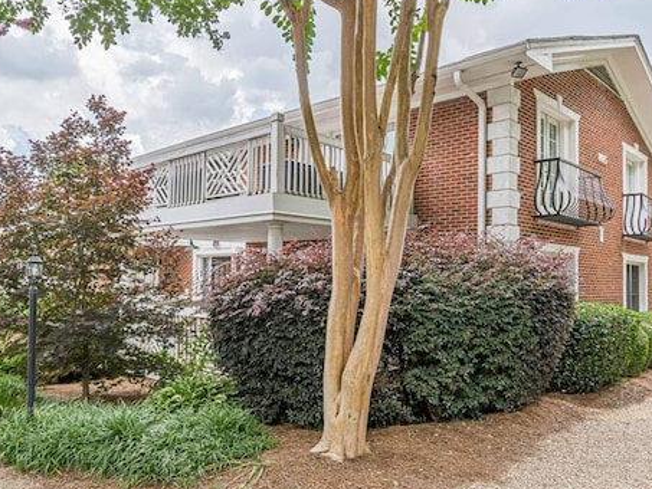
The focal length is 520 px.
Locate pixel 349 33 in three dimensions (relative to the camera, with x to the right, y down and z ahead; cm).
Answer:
(18, -179, 451)

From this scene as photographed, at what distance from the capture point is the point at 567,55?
907 cm

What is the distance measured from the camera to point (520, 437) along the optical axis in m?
5.27

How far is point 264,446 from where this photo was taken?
14.8 ft

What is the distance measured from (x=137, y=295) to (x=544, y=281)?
4960mm

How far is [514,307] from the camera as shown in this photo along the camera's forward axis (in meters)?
5.76

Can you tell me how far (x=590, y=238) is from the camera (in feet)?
36.8

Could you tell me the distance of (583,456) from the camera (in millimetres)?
4866

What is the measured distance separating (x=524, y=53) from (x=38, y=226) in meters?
7.00

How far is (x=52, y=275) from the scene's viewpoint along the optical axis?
19.9ft

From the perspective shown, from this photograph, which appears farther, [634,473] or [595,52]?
[595,52]

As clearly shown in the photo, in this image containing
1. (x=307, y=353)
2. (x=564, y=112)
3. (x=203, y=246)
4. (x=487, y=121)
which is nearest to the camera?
(x=307, y=353)

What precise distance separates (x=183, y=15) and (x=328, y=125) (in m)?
5.20

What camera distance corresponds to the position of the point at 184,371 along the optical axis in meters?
6.71

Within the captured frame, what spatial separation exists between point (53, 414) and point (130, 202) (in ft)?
8.67

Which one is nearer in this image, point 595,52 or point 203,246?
point 595,52

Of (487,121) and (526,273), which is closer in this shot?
(526,273)

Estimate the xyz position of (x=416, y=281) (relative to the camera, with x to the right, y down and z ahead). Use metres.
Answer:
(0.94, 0.39, 5.59)

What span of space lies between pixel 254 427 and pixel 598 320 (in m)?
5.22

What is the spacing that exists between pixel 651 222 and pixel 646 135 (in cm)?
246

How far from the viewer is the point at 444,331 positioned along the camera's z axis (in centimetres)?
540

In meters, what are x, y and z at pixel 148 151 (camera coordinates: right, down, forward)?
(-3.70, -1.93, 10.57)

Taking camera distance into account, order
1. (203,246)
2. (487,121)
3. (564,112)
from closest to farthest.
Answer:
(487,121) → (564,112) → (203,246)
